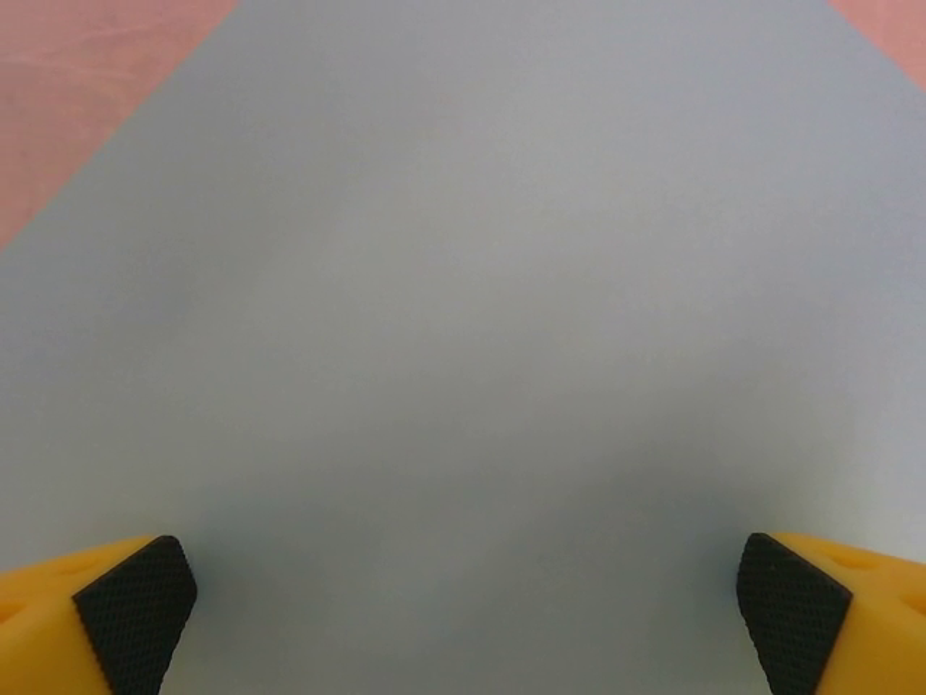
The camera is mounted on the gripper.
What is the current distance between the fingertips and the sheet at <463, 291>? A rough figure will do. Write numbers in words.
Two inches.
